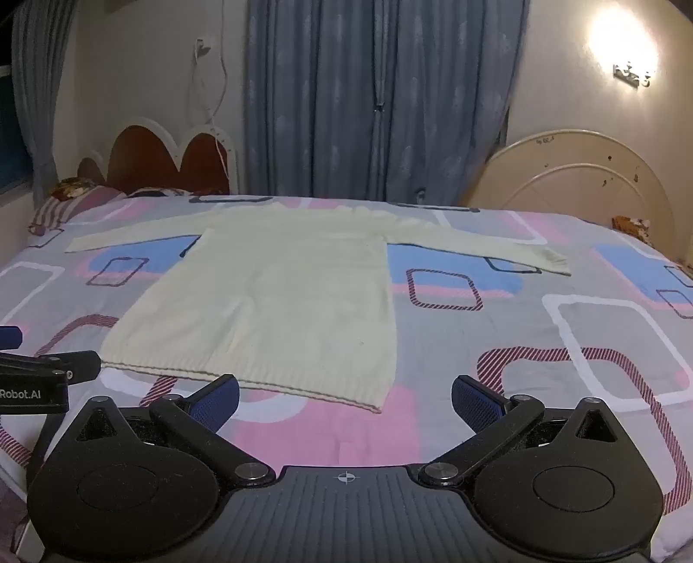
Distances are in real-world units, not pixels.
<question>how far is it pixel column 175, row 305 to pixel column 461, row 180
Reply in plain English.</question>
<answer>The segment joining pixel column 175, row 305 and pixel column 461, row 180 has a length of 4.7 feet.</answer>
<question>how far is it pixel column 391, row 179 to pixel column 258, row 441
Reply in plain English.</question>
<answer>The segment joining pixel column 391, row 179 and pixel column 258, row 441 has a length of 4.9 feet.</answer>
<question>how far is it pixel column 503, row 279 to pixel column 211, row 59
Reply in plain English.</question>
<answer>The segment joining pixel column 503, row 279 and pixel column 211, row 59 has a length of 6.1 feet.</answer>
